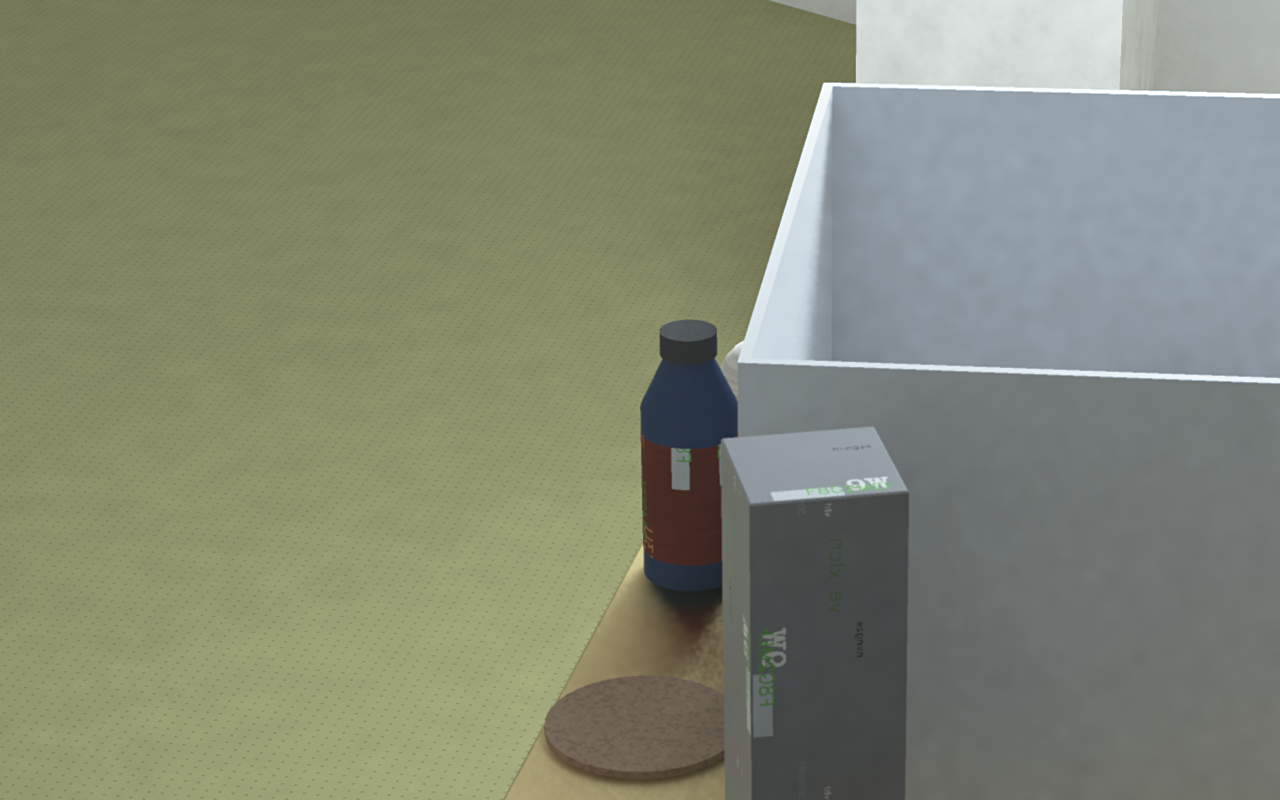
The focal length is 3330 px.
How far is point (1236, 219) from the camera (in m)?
1.825
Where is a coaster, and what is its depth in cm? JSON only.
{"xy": [638, 727], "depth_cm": 161.3}
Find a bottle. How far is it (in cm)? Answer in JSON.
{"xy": [685, 459], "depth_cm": 172.5}
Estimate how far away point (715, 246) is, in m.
4.435
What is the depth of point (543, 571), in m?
3.550
